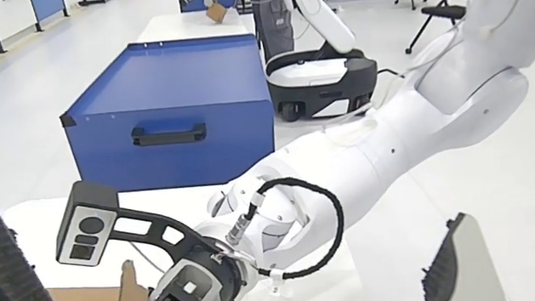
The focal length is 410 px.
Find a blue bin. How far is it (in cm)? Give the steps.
Location: (178, 114)
Endpoints: (62, 124), (271, 105)
Size in pixels = √((271 − 62)² + (124 − 105)²) = 210 px
True size ≈ 40.0 cm
Distance from the camera = focal length × true size / size in pixels = 410 × 40.0 / 210 = 78.1 cm
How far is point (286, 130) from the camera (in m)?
2.58
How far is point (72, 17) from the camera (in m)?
6.45
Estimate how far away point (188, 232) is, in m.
0.35
